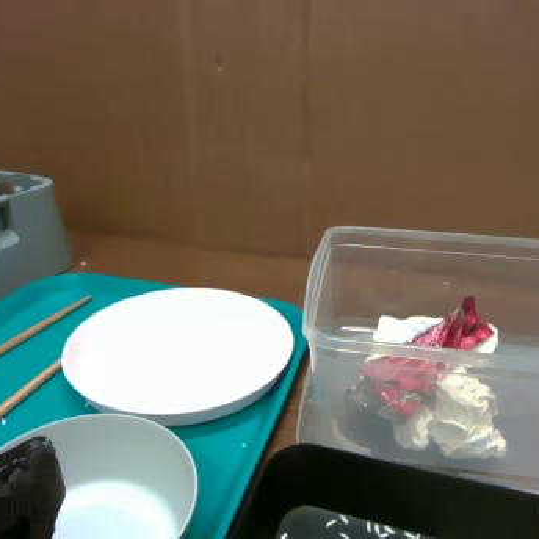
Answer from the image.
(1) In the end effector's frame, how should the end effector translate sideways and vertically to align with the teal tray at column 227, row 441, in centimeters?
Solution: Left by 5.2 cm, down by 17.5 cm.
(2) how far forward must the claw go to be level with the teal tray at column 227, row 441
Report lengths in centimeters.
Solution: 20.0 cm.
